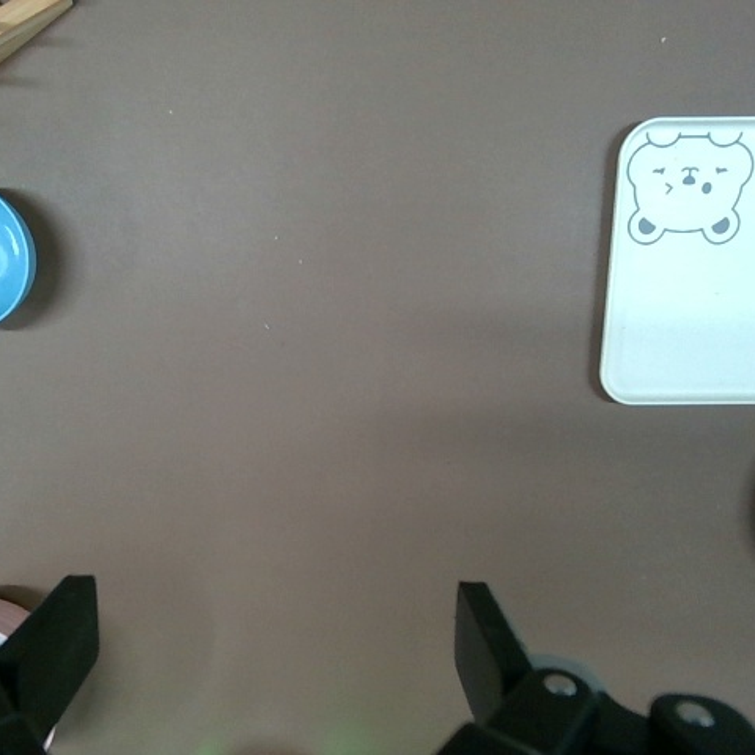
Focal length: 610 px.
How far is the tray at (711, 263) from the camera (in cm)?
57.6
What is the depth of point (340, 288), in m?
0.591
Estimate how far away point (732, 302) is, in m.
0.584
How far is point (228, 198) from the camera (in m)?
0.575
